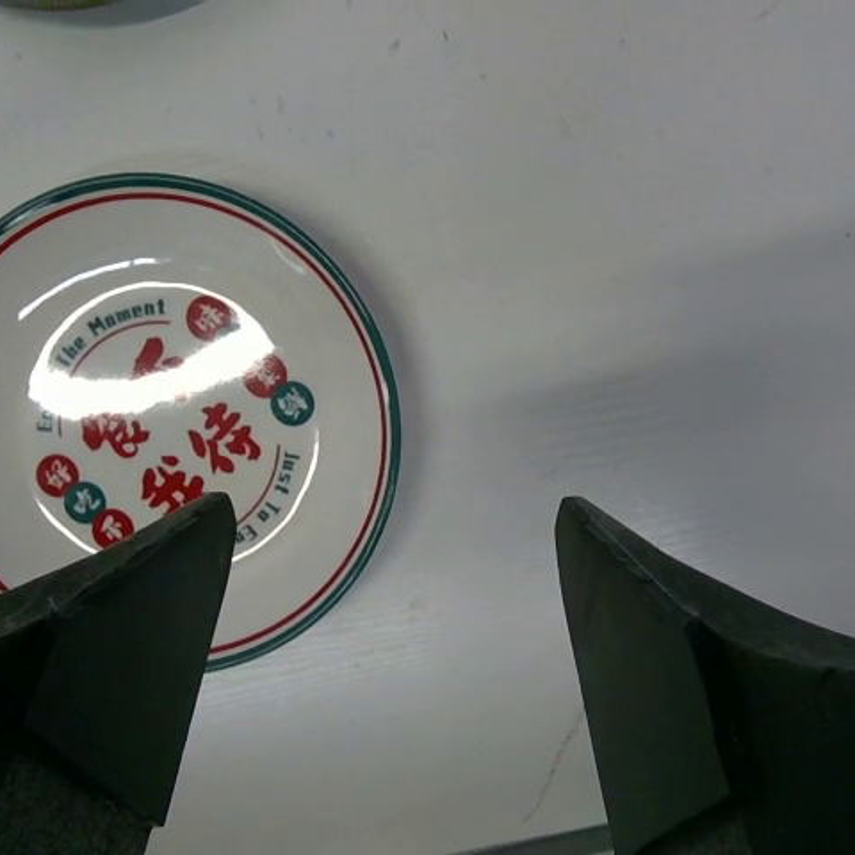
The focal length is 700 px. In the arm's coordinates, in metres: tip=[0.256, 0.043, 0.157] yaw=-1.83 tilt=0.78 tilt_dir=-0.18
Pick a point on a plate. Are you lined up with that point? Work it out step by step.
Plate: pixel (143, 346)
Where the gripper would land, going straight down: (431, 437)
Error right in the picture ≈ -0.118 m
Error up in the picture ≈ 0.037 m
Picture right, in the arm's axes = (cos(yaw), sin(yaw)) = (cos(-1.83), sin(-1.83)) = (-0.256, -0.967)
Picture up, in the arm's axes = (-sin(yaw), cos(yaw)) = (0.967, -0.256)
Move = error right · picture right + error up · picture up = -0.118 · (-0.256, -0.967) + 0.037 · (0.967, -0.256) = (0.066, 0.105) m
Goal = tip + move = (0.256, 0.043) + (0.066, 0.105) = (0.322, 0.148) m
Length of the move = √(0.066² + 0.105²) = 0.124 m
Lined up (within 0.02 m)? 0.124 ≥ 0.02, so no
